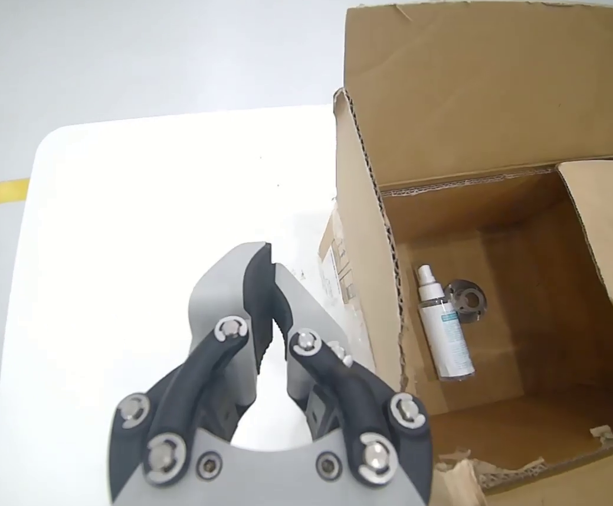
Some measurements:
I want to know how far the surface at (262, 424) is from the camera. I'd say 326mm.
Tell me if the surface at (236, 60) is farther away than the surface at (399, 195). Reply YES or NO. YES.
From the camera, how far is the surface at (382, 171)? Somewhere near 240mm.
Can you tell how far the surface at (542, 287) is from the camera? Somewhere near 397mm.
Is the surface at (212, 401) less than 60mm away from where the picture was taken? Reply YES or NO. NO.
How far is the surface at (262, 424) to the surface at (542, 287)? The distance is about 411mm.
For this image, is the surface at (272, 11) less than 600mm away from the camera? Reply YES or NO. NO.
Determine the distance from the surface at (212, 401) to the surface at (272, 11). Looks like 1795mm.
